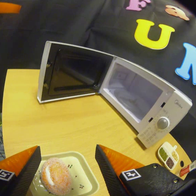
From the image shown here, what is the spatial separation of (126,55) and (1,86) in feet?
4.188

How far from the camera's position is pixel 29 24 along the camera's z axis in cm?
65.2

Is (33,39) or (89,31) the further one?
(89,31)

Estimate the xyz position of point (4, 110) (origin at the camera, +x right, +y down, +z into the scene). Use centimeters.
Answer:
(-28.2, 4.3, 24.6)

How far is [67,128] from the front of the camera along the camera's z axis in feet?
1.025

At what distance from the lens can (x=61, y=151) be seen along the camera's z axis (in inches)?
9.34

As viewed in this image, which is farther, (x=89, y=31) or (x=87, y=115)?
(x=89, y=31)

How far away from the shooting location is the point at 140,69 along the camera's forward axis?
1.283 ft

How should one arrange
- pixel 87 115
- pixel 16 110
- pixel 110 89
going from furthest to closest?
1. pixel 110 89
2. pixel 87 115
3. pixel 16 110

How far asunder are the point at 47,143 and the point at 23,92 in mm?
260

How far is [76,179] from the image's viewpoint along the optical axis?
18.6 cm

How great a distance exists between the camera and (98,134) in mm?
349

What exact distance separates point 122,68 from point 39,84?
0.390 meters

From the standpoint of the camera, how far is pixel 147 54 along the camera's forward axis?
0.708 meters

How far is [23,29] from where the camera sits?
657mm

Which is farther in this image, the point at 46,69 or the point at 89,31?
the point at 89,31

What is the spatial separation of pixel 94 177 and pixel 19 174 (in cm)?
20.2

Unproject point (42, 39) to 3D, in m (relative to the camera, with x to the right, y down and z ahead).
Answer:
(-0.494, -0.663, 0.830)

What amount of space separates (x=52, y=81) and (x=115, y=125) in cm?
30.2

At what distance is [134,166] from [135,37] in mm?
937

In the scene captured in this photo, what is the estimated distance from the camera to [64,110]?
37.6cm

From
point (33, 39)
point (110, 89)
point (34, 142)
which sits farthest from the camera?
point (33, 39)

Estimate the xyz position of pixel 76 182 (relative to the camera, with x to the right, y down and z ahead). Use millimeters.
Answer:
(-31, 217, 178)
